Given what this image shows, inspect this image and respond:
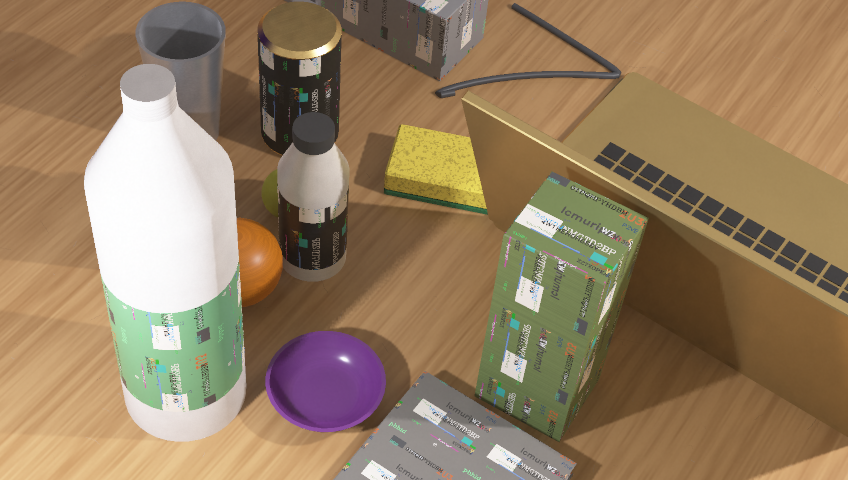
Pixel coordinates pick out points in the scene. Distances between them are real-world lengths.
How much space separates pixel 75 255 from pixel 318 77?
9.27 inches

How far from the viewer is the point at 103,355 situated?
1.001 m

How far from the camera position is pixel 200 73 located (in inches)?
41.62

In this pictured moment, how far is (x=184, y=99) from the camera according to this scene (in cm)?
107.6

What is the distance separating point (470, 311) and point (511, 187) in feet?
0.359

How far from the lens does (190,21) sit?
43.03 inches

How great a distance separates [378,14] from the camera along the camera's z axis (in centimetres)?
119.7

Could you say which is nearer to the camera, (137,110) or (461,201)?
(137,110)

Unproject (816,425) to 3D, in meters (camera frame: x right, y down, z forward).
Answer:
(0.292, 0.138, 1.006)

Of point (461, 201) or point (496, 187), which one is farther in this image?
point (461, 201)

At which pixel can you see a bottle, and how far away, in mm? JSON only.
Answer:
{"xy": [169, 262], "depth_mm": 802}

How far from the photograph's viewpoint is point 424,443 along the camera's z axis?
3.132 ft

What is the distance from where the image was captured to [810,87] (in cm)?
123.6

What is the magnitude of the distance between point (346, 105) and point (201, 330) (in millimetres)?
369

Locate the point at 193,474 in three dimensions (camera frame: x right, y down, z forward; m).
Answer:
(-0.161, 0.164, 0.945)

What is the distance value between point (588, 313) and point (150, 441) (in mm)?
328

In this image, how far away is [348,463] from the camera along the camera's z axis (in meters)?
0.940
